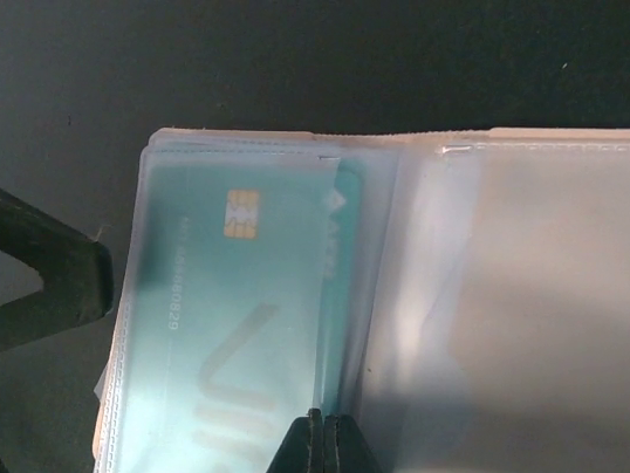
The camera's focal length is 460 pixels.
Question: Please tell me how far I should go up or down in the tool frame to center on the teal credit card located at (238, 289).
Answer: The TCP, moving up or down in the end effector's frame to center on the teal credit card located at (238, 289), needs to go 2.7 cm up.

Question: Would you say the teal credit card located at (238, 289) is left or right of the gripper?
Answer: With respect to the fingers, the teal credit card located at (238, 289) is located on the left.

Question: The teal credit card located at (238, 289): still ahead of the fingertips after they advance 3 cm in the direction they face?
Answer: Nope.

